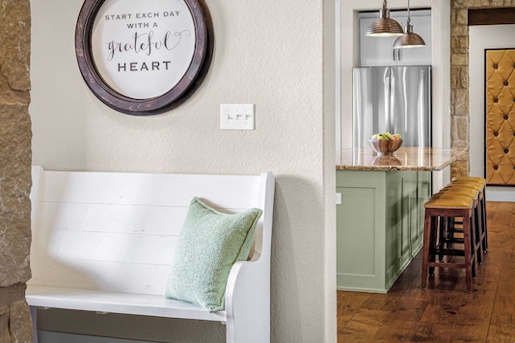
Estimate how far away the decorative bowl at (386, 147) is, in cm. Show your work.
Endpoints: (369, 142), (403, 142)
Physical size ≈ 26.4 cm
Apparent size = 403 - 369 = 34 px
Focal length ≈ 730 px
Depth = focal length · physical size / apparent size = 730 · 26.4 / 34 = 566.8 cm
